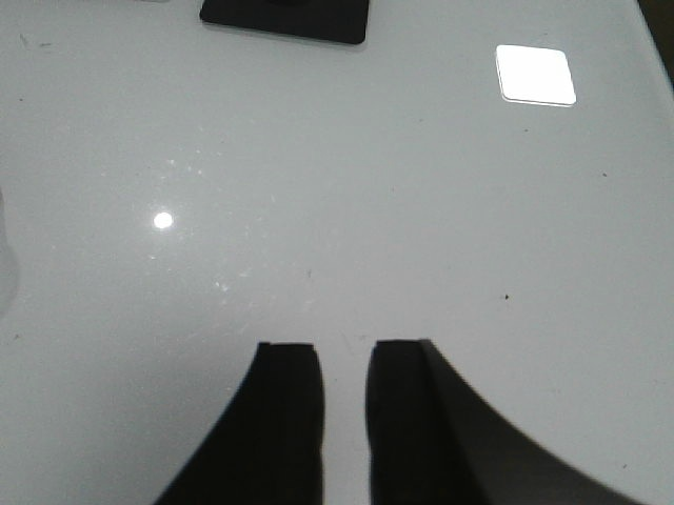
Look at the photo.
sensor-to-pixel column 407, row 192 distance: 0.432 m
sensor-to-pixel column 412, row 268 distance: 0.397 m
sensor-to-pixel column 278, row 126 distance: 0.454 m
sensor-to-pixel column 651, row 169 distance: 0.468 m
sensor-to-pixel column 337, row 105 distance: 0.472 m
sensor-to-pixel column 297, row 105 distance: 0.467 m
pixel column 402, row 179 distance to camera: 0.438 m
